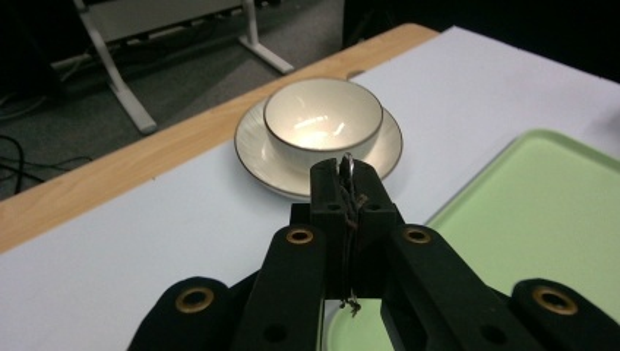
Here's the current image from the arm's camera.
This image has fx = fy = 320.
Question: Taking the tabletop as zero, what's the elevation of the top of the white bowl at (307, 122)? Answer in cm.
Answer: 7.3 cm.

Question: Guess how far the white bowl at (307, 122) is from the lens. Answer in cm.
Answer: 34.9 cm.

